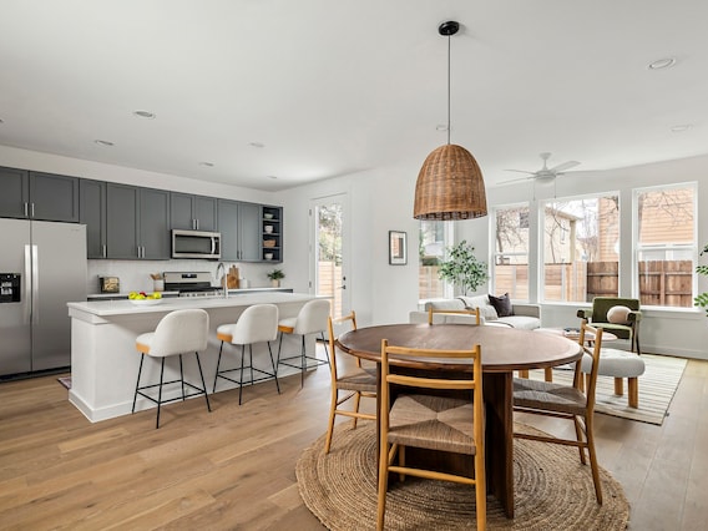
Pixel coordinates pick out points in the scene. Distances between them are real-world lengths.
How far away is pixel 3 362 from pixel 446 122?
5.19m

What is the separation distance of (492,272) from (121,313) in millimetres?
6015

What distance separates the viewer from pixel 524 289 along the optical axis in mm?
7001

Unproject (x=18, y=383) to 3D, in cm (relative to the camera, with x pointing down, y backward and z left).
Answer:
(123, -428, 351)

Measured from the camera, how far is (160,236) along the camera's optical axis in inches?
229

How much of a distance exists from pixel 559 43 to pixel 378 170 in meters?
3.35

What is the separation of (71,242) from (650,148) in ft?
22.8

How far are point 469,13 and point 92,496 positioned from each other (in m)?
3.30

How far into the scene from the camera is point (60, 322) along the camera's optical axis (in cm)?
470

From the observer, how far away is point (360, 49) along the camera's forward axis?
104 inches

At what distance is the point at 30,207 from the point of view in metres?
4.74

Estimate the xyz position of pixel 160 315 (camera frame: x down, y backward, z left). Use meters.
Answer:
(0.44, -3.59, 1.70)

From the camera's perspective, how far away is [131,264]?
5.72 meters

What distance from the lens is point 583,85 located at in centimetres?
315

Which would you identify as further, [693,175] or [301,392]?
[693,175]

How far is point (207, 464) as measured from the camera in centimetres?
248

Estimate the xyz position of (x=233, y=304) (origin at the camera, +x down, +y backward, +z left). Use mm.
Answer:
(372, -3875, 1140)

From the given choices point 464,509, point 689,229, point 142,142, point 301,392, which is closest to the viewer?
point 464,509

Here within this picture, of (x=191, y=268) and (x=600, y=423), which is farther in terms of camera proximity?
(x=191, y=268)

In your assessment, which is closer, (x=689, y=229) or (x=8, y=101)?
(x=8, y=101)

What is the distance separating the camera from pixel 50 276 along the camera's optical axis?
4620 millimetres

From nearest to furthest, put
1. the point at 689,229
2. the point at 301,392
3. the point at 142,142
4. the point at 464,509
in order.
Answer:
the point at 464,509 < the point at 301,392 < the point at 142,142 < the point at 689,229

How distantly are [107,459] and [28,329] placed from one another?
111 inches
